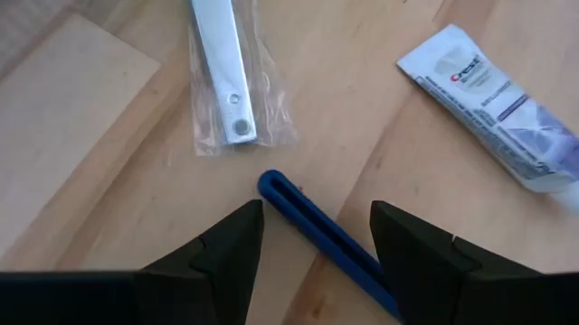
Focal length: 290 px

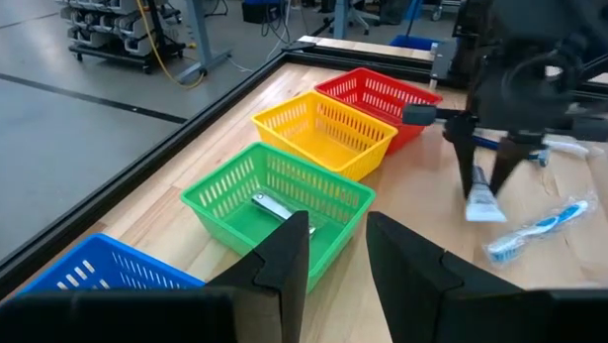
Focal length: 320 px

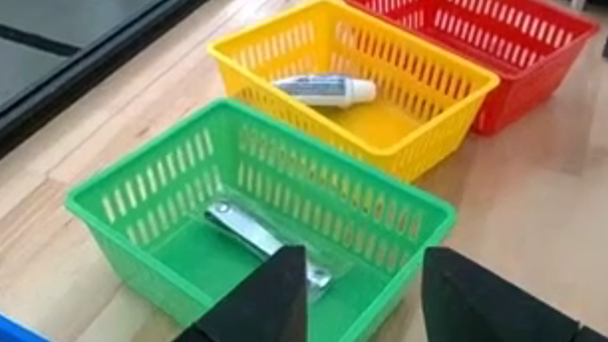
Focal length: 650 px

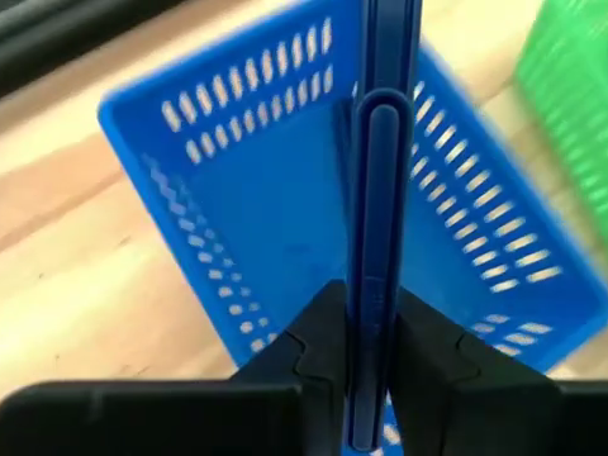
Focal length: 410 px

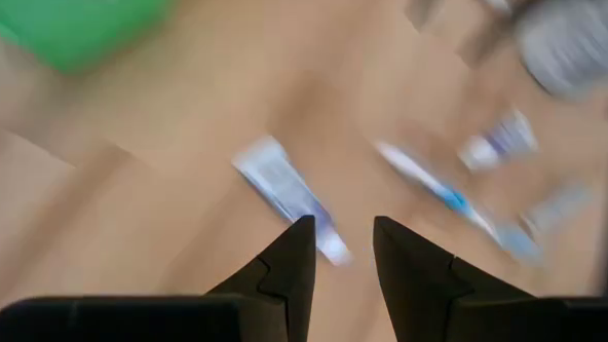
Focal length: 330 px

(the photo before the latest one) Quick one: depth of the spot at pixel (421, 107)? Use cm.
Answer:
15.6 cm
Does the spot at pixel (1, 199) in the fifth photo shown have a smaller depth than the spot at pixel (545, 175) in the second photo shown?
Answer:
yes
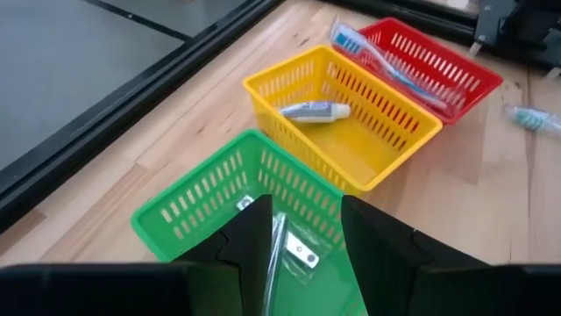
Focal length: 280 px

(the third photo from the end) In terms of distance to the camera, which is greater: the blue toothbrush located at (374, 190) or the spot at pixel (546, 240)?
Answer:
the spot at pixel (546, 240)
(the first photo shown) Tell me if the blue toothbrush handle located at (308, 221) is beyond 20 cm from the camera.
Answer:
no
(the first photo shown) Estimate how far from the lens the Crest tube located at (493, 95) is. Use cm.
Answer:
12.2 cm
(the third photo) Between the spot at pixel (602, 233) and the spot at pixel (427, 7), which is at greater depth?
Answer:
the spot at pixel (427, 7)
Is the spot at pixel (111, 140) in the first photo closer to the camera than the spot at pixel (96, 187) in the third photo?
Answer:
yes
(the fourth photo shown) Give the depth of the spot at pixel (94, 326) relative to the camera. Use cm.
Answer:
17.9 cm
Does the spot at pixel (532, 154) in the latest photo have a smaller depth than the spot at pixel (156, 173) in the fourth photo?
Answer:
no
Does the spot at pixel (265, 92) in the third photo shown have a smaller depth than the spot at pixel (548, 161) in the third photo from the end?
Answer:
no
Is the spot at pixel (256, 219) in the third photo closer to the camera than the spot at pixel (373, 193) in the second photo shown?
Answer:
no
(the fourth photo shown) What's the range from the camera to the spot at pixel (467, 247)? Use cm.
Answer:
17.6 cm
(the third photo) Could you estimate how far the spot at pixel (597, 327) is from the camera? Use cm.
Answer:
32.0 cm
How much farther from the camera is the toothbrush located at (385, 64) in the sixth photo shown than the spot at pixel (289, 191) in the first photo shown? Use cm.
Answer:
18.9 cm
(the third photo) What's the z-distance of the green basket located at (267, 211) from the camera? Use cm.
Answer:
37.0 cm
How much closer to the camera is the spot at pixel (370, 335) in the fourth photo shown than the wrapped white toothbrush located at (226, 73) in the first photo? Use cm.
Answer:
3.4 cm
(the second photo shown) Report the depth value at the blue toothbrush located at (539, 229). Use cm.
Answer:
32.5 cm
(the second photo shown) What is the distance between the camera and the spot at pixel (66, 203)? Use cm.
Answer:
156.2 cm
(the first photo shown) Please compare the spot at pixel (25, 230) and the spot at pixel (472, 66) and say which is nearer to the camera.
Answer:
the spot at pixel (25, 230)
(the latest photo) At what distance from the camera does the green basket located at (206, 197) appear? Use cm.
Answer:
22.1 cm
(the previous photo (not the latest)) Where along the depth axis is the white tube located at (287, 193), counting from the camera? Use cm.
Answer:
23.7 cm
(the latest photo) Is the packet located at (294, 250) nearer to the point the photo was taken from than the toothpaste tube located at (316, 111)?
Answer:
yes
